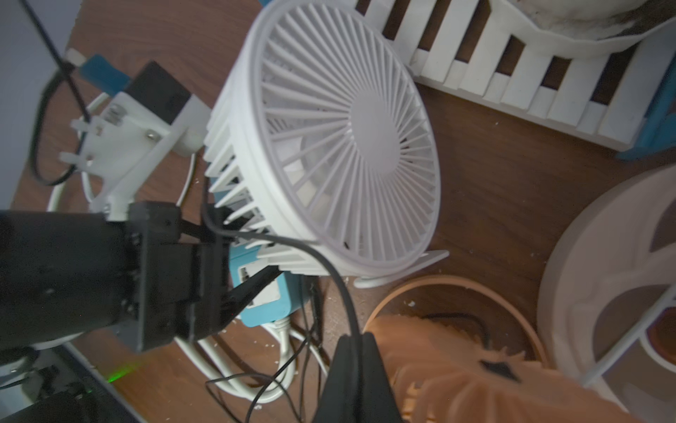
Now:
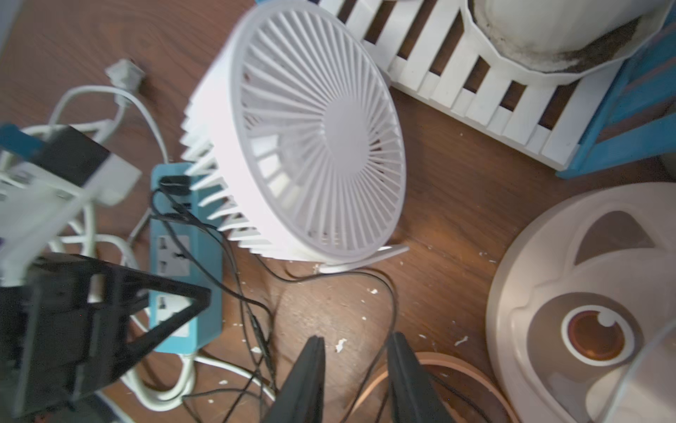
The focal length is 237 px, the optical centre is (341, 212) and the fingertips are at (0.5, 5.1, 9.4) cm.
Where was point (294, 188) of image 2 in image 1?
[322, 197]
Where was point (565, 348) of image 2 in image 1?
[645, 354]
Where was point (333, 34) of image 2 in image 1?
[352, 27]
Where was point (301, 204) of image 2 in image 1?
[332, 214]
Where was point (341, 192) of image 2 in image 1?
[374, 197]
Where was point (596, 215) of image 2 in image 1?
[673, 193]
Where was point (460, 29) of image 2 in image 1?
[486, 10]
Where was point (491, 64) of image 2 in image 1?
[526, 41]
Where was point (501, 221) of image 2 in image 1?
[551, 215]
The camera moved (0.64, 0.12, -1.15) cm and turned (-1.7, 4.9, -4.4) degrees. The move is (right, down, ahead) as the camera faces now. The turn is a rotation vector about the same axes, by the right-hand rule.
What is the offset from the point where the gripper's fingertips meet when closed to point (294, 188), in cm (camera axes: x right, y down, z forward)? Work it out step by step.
In image 1: (322, 197)
Lens distortion: small
With the camera's turn undone = (322, 197) rotated by (1.7, -4.9, 4.4) degrees = (303, 188)
Shift in x = 303 - 294 = 9 px, too small to triangulate
Depth: about 12.1 cm
Right of the camera = (x - centre x) * depth / focal length = (294 - 341) * 12.1 / 237 = -2.4 cm
Down from the camera = (y - centre y) * depth / focal length = (188 - 212) * 12.1 / 237 = -1.2 cm
From the fingertips = (right, down, depth) - fingertips = (-2.4, -1.2, 12.1) - (0.5, 5.1, 9.4) = (-2.9, -6.3, 2.7) cm
Between the fingers? no
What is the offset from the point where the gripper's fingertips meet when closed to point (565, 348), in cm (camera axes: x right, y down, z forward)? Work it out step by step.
In image 1: (645, 354)
Lens distortion: small, but non-square pixels can throw off triangulation
Depth: about 16.8 cm
Right of the camera: about 15.9 cm
Down from the camera: about 9.0 cm
From the fingertips = (right, down, depth) - fingertips = (15.9, 9.0, 16.8) - (0.5, 5.1, 9.4) = (15.4, 3.9, 7.4) cm
Between the fingers? no
